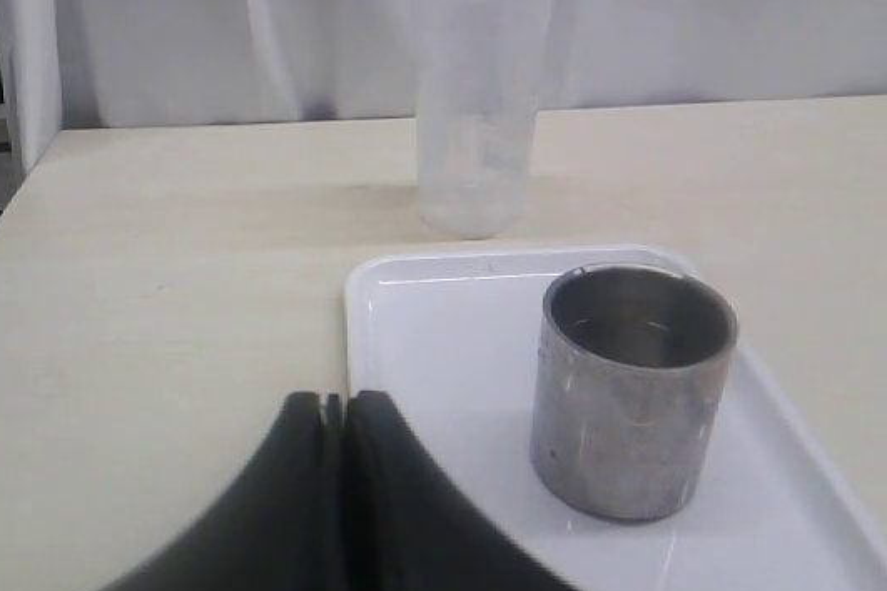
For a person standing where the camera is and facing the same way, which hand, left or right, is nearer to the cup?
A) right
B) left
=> A
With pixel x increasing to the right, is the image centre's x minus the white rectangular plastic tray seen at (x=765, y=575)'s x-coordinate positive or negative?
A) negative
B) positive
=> A
